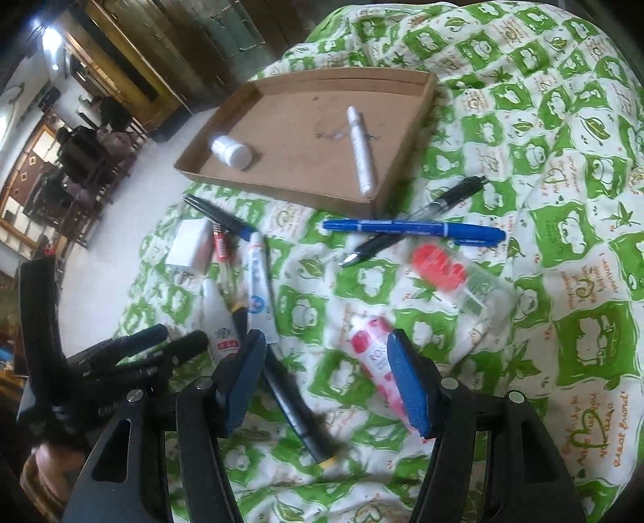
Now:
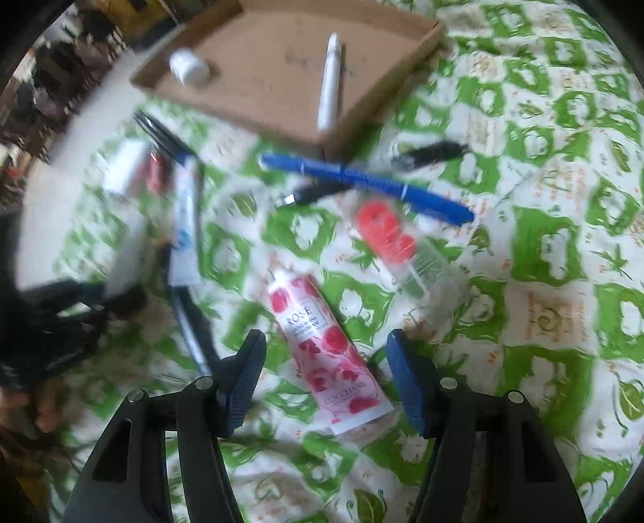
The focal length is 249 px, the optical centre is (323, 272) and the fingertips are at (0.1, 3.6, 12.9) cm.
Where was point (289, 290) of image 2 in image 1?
[369, 330]
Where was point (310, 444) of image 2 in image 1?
[403, 469]
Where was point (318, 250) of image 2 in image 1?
[386, 294]
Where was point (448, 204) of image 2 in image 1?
[482, 230]
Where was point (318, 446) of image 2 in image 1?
[411, 468]
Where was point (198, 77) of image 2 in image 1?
[244, 159]
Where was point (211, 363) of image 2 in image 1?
[298, 411]
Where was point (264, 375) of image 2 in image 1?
[352, 412]
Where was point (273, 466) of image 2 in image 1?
[369, 495]
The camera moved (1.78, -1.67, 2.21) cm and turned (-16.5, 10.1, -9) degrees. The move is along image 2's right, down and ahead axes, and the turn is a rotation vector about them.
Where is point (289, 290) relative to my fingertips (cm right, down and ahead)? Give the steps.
Same point in image 1: (369, 330)
Lens distortion: small
With the camera's turn undone = (369, 330) rotated by (16.5, -10.1, 9) degrees = (320, 260)
Shift in x = 320 - 289 = 31 px
Pixels from centre = 320 - 323 = -3 px
Depth = (focal length · move right - pixels from centre · move ahead) / shift = (249 · 1.78 - (-3) · 2.21) / 31 = (443.22 - (-6.63)) / 31 = 449.85 / 31 = 14.5 cm
Right of the camera = (x - centre x) · depth / focal length = (289 - 323) · 14.5 / 249 = -2.0 cm
Down from the camera = (y - centre y) · depth / focal length = (290 - 272) · 14.5 / 249 = 1.0 cm
Offset = (right, down, depth) - fingertips = (-2.0, 1.0, 14.5) - (0.1, 3.6, 12.9) = (-2.1, -2.6, 1.6) cm
Would the fingertips close on that exact spot? no
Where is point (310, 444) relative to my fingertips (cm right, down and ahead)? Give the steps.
Same point in image 1: (403, 469)
Lens distortion: too large to triangulate
Depth by eye ≈ 12.5 cm
Right of the camera ≈ -0.8 cm
Down from the camera ≈ 10.5 cm
Offset = (right, down, depth) - fingertips = (-0.8, 10.5, 12.5) - (0.1, 3.6, 12.9) = (-0.9, 6.9, -0.4) cm
Would the fingertips close on that exact spot? no
